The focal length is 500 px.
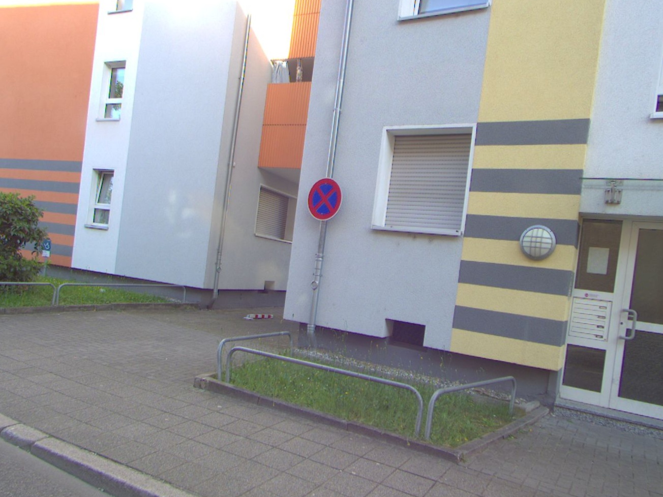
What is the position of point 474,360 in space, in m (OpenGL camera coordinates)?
(1.80, -1.35, -6.25)

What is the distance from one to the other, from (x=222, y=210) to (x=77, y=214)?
15.0 feet

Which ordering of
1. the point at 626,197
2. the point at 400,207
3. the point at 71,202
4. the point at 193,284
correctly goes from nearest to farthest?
the point at 626,197 → the point at 400,207 → the point at 193,284 → the point at 71,202

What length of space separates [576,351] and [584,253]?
114 centimetres

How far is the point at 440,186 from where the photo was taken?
687cm

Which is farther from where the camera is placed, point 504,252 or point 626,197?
point 504,252

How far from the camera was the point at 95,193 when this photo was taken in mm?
13772

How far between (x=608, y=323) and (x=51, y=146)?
14499 millimetres

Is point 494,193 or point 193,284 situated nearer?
point 494,193

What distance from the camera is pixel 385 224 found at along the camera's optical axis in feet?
23.5

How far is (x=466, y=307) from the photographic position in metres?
6.25

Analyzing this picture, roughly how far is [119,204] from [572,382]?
37.4ft

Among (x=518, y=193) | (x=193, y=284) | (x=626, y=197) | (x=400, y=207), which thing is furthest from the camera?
(x=193, y=284)

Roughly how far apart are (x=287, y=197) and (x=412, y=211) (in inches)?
344

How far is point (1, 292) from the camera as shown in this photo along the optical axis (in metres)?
9.00

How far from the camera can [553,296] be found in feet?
18.8

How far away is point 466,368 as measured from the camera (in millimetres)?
6302

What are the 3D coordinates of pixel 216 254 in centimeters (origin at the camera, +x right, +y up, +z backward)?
(-276, -15, -1208)

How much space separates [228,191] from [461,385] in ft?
25.6

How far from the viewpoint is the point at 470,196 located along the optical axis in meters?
6.33

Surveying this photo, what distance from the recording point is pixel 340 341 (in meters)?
7.19

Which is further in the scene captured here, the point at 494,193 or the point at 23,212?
the point at 23,212

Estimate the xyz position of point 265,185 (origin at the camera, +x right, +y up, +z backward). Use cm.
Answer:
(-180, 165, -1385)
